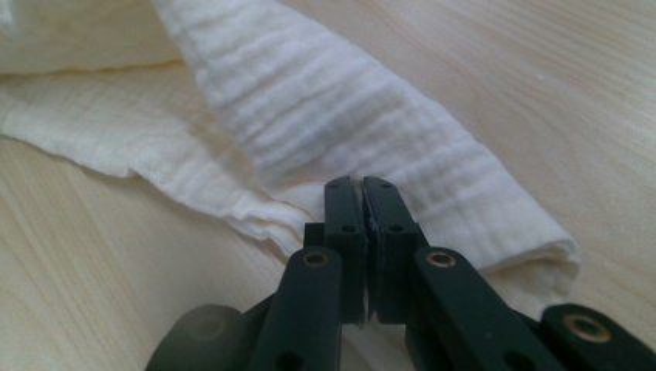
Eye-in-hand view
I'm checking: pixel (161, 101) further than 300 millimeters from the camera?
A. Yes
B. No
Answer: B
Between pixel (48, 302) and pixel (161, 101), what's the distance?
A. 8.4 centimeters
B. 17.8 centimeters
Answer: A
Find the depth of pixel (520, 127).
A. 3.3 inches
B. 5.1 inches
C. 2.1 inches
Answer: B
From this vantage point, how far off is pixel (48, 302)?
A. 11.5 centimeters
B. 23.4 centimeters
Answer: A
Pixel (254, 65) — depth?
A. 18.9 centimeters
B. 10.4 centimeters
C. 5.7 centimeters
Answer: B
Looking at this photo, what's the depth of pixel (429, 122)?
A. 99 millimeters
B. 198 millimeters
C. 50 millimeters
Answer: A
